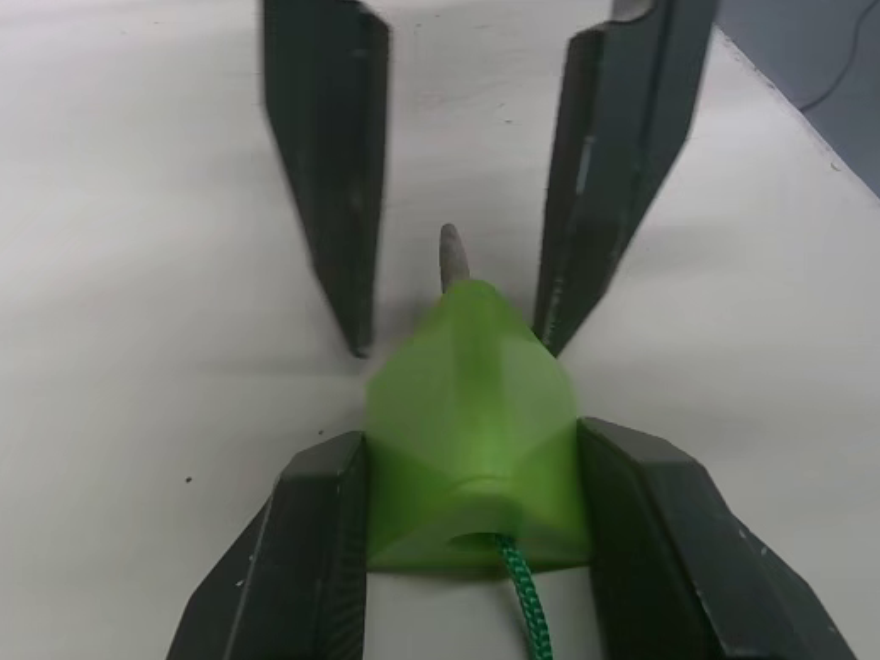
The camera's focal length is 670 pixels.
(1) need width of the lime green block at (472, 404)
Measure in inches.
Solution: 1.1 in
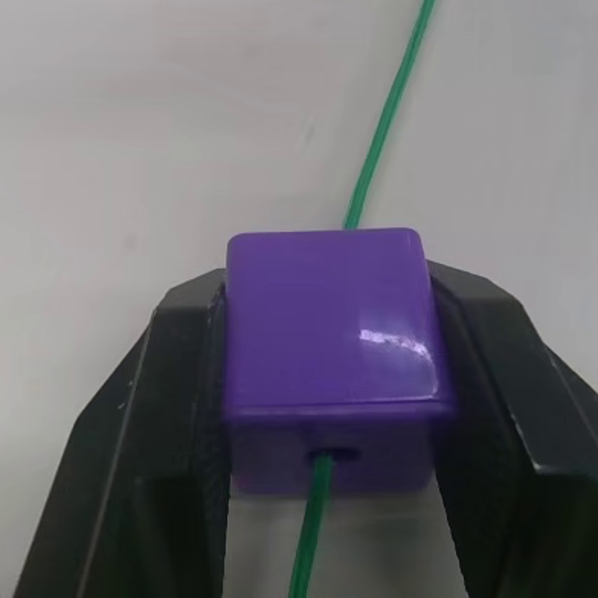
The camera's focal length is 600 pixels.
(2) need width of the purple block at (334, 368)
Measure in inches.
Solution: 1.1 in
